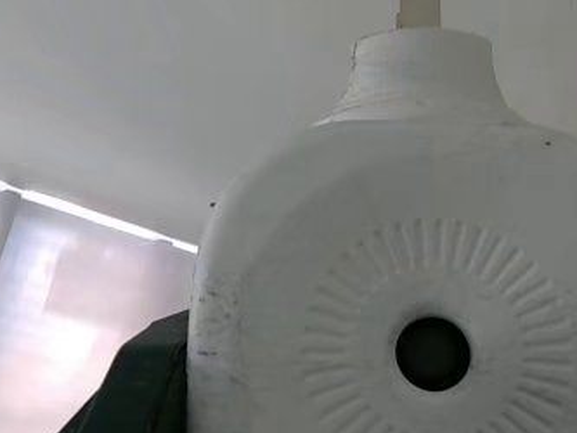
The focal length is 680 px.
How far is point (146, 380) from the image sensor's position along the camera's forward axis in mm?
74

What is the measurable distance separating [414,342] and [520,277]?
0.045 feet

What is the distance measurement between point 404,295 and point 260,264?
1.6 cm

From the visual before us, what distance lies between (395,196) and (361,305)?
1.2 centimetres

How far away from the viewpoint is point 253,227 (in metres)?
0.075

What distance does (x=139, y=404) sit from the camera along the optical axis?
2.78 inches

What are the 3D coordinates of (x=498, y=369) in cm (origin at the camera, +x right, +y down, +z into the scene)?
(2.2, 1.7, 7.1)

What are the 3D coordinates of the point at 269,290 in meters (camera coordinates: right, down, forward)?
(-0.002, 0.008, 0.074)

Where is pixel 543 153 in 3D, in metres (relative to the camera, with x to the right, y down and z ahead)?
(0.028, -0.007, 0.074)

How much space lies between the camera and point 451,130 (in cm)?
7.5

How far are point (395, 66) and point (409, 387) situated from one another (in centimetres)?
4.3

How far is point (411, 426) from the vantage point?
0.071 metres

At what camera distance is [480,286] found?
73mm

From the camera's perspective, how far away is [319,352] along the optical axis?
0.073m

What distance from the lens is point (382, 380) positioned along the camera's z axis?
0.237 feet

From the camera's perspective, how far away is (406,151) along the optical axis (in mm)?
74

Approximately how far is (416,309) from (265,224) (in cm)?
1.9
